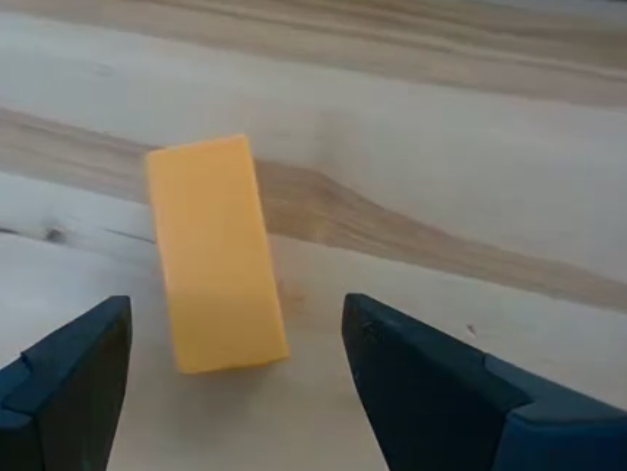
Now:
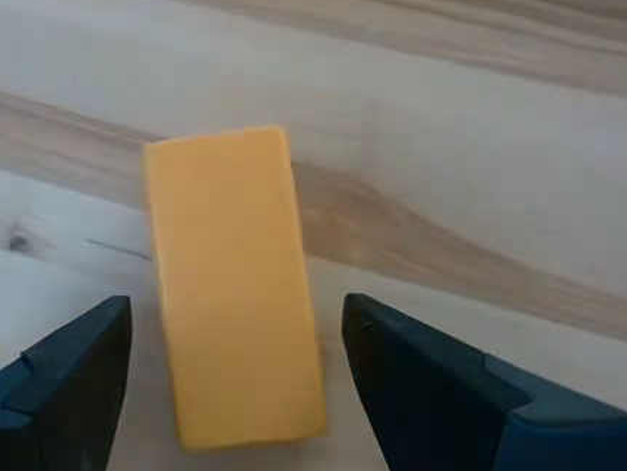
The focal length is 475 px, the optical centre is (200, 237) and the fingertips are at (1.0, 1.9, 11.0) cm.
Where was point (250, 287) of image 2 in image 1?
[227, 259]
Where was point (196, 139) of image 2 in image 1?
[183, 150]
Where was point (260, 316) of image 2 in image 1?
[234, 279]
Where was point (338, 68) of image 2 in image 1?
[302, 87]
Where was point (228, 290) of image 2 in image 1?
[211, 262]
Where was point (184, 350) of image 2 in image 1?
[180, 306]
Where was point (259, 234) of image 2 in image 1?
[232, 219]
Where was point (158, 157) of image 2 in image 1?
[155, 163]
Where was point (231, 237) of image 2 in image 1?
[212, 223]
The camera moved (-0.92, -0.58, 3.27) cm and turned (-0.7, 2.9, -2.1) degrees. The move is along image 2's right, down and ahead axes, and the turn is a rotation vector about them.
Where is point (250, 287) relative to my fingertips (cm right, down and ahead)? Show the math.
In image 1: (227, 259)
Lens distortion: small
Without the rotation = (227, 259) rotated by (0.7, -2.9, 2.1) degrees = (202, 254)
Shift in x = 202 - 250 = -48 px
Pixels from centre = 202 - 200 = 2 px
Depth = (focal length × move right - pixels from centre × move ahead) / shift = (475 × (-0.92) - 2 × 3.27) / (-48) = (-437 - 6.54) / (-48) = -443.54 / (-48) = 9.2 cm
Right of the camera = (x - centre x) × depth / focal length = (250 - 200) × 9.2 / 475 = 1.0 cm
Down from the camera = (y - centre y) × depth / focal length = (287 - 237) × 9.2 / 475 = 1.0 cm
Offset = (right, down, depth) - fingertips = (1.0, 1.0, 9.2) - (1.0, 1.9, 11.0) = (0.0, -0.9, -1.8) cm
Between the fingers? maybe
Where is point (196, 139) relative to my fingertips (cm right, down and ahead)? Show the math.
In image 1: (183, 150)
Lens distortion: small
Without the rotation = (183, 150) rotated by (0.7, -2.9, 2.1) degrees = (162, 143)
Shift in x = 162 - 196 = -34 px
Pixels from centre = 162 - 200 = -38 px
Depth = (focal length × move right - pixels from centre × move ahead) / shift = (475 × (-0.92) - (-38) × 3.27) / (-34) = (-437 - (-124.26)) / (-34) = -312.74 / (-34) = 9.2 cm
Right of the camera = (x - centre x) × depth / focal length = (196 - 200) × 9.2 / 475 = -0.1 cm
Down from the camera = (y - centre y) × depth / focal length = (139 - 237) × 9.2 / 475 = -1.9 cm
Offset = (right, down, depth) - fingertips = (-0.1, -1.9, 9.2) - (1.0, 1.9, 11.0) = (-1.1, -3.8, -1.8) cm
Between the fingers? no
